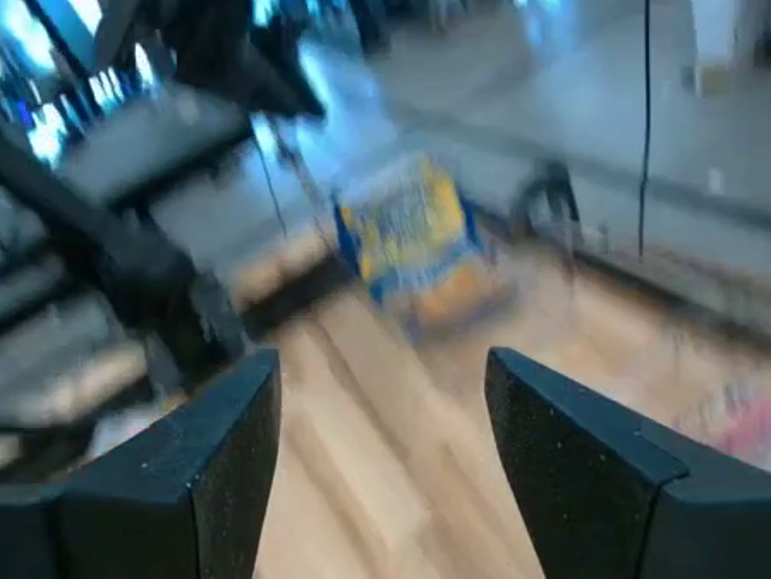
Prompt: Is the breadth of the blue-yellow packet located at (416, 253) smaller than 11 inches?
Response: Yep

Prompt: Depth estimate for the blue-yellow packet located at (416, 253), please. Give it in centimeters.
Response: 56.9 centimeters

